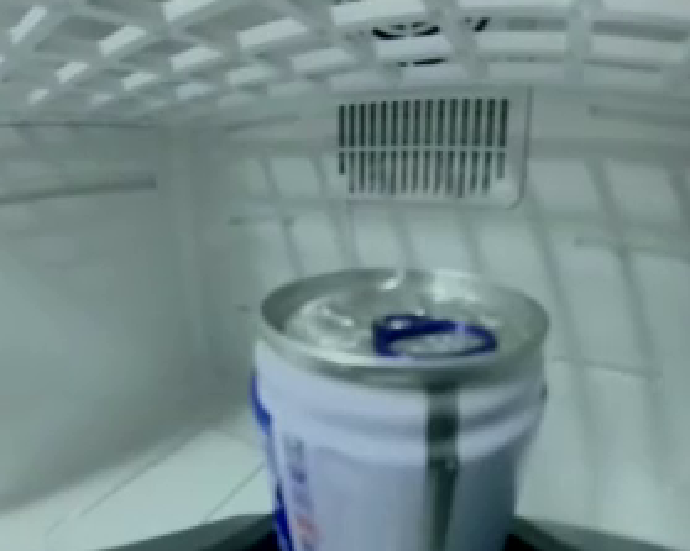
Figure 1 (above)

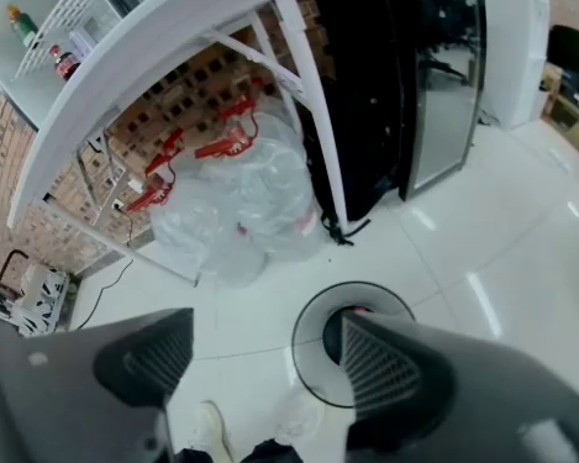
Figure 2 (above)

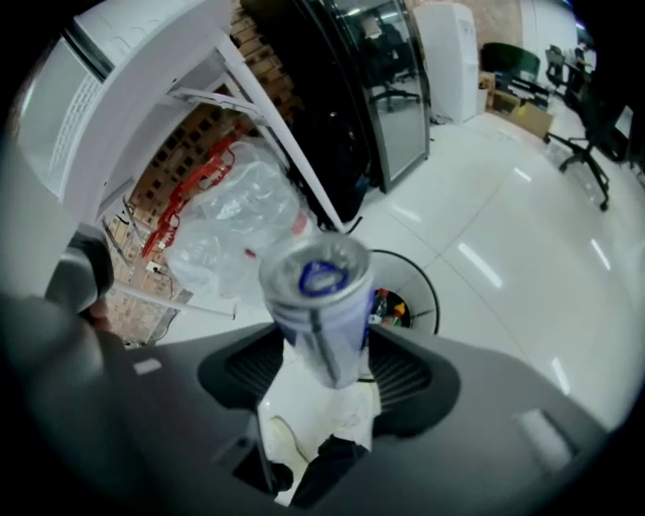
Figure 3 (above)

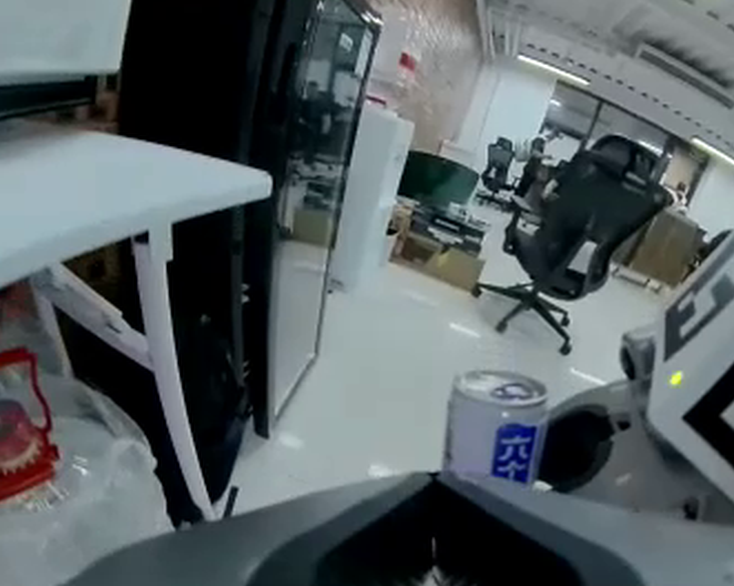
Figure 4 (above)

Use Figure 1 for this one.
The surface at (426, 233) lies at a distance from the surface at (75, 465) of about twenty-five centimetres.
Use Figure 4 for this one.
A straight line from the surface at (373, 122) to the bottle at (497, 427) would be one hundred forty centimetres long.
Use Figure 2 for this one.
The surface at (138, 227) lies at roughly one hundred three centimetres from the camera.
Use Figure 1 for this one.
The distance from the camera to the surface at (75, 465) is nineteen centimetres.
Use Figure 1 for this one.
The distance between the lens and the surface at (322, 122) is twenty-one centimetres.
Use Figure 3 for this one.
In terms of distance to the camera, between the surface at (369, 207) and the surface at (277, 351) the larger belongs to the surface at (369, 207).
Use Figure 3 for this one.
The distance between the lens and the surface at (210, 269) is thirty-eight centimetres.
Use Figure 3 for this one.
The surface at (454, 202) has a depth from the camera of fifty centimetres.
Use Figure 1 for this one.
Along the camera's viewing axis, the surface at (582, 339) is sixteen centimetres out.
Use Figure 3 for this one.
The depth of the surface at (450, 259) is forty-three centimetres.
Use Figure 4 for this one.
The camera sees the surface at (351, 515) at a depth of eight centimetres.
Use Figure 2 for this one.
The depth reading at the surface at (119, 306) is ninety-four centimetres.
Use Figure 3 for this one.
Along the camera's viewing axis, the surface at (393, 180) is sixty centimetres out.
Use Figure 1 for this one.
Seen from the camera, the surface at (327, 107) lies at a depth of twenty centimetres.
